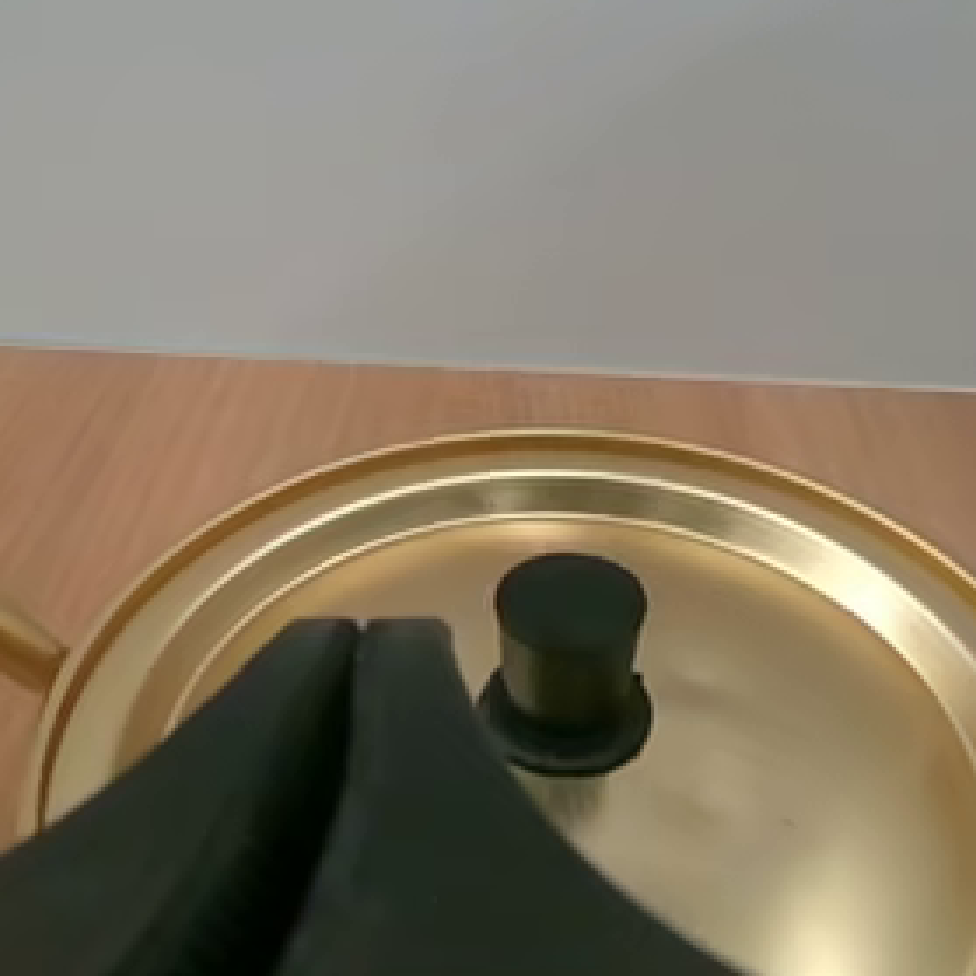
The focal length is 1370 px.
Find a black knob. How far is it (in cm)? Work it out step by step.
Location: (564, 701)
Edges: (564, 554), (564, 771)
Span in the image = 771 - 554 = 217 px
Physical span: about 3.3 cm
Depth = focal length * physical span / span in the image = 1370 * 3.3 / 217 = 20.8 cm
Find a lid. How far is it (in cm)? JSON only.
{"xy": [865, 802], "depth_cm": 20.9}
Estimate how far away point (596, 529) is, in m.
0.275
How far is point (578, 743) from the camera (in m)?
0.207
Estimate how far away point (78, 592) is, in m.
0.345
